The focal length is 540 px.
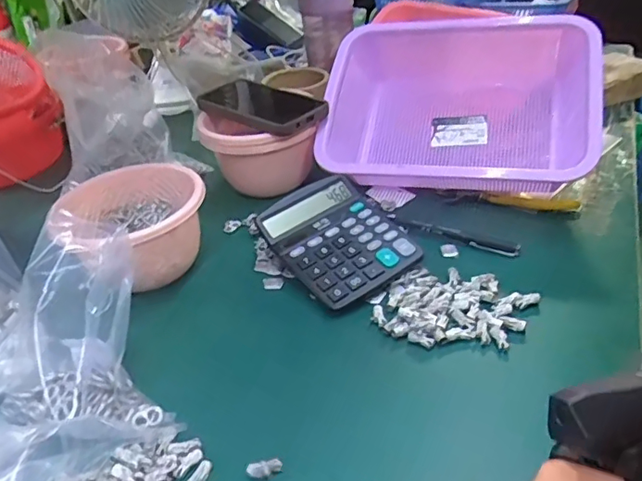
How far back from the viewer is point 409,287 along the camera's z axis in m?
0.52

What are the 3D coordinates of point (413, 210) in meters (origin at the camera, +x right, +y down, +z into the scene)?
(0.109, -0.035, 0.633)

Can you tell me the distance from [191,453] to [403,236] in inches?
11.26

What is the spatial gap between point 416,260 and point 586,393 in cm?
26.8

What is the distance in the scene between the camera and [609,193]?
61.7 centimetres

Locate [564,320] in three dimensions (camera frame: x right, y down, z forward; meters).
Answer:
(0.214, 0.071, 0.469)

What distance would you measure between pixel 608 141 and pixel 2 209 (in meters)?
0.85

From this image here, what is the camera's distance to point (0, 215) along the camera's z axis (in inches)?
29.71

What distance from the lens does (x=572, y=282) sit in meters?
0.50

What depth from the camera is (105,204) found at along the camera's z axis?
0.61 meters

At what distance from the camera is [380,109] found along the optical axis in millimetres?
695

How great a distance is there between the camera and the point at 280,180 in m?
0.69

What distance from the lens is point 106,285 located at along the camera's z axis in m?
0.46

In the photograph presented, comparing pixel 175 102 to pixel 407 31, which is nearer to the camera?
pixel 407 31

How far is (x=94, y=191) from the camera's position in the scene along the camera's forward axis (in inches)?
23.94

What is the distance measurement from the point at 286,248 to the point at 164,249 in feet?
0.39

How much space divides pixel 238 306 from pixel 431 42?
1.351 feet

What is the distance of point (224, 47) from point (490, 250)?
0.63 metres

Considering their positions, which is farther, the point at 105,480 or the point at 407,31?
the point at 407,31

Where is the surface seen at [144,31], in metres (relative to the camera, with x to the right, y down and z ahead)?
(-0.282, -0.335, 0.879)

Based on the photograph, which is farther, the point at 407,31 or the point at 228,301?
the point at 407,31

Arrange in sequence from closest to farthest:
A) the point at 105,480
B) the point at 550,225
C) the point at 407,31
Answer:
the point at 105,480 < the point at 550,225 < the point at 407,31

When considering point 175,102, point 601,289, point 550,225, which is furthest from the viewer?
point 175,102
